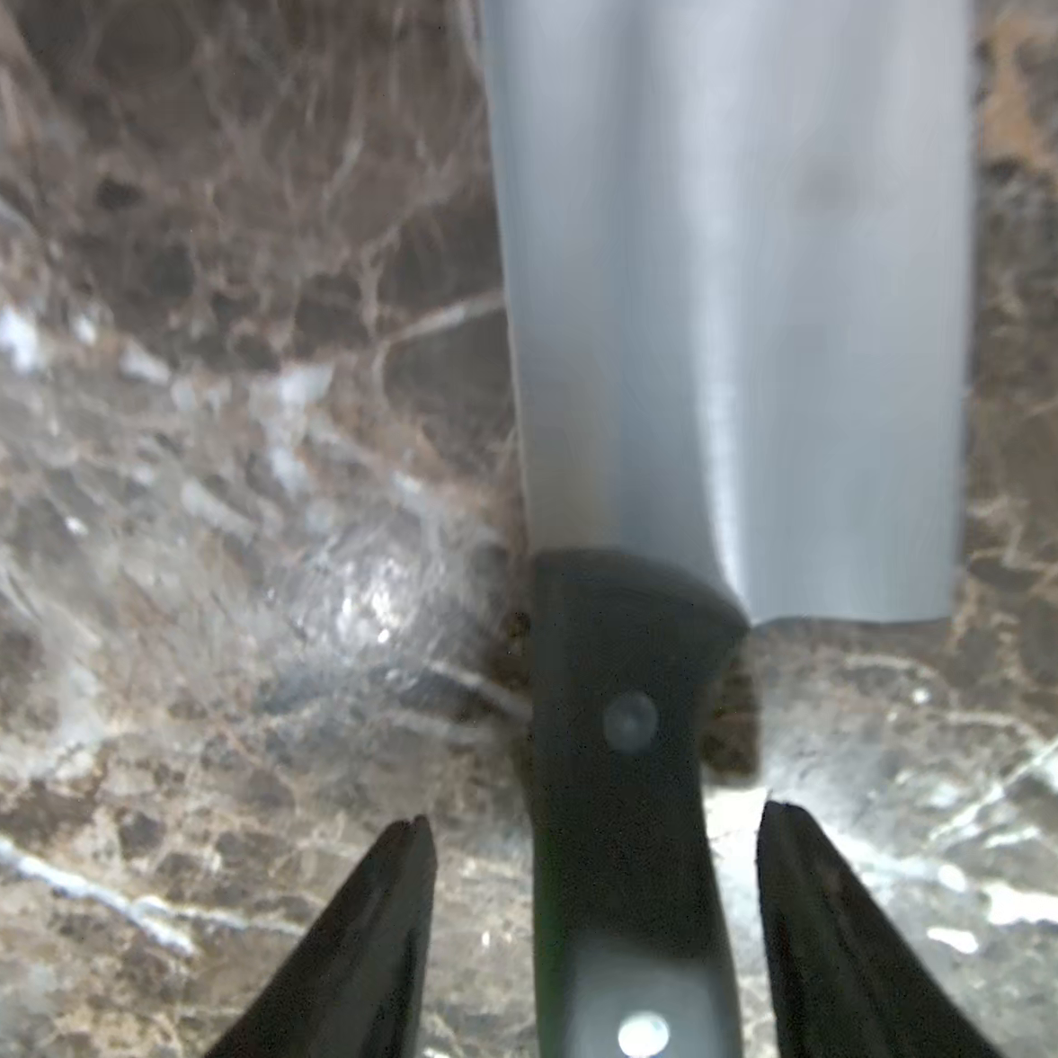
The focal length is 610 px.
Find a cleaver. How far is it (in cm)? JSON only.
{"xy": [733, 127], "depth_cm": 8.3}
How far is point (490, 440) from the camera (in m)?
0.095
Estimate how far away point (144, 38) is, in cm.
8.5
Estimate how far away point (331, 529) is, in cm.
9.8
